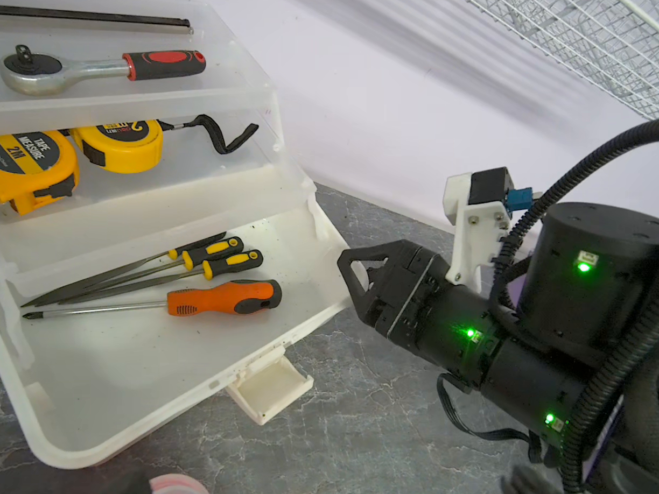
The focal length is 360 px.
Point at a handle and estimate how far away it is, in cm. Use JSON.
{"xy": [237, 297], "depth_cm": 32.7}
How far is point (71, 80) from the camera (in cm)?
25.1
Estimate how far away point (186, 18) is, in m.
0.351
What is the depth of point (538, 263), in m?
0.171
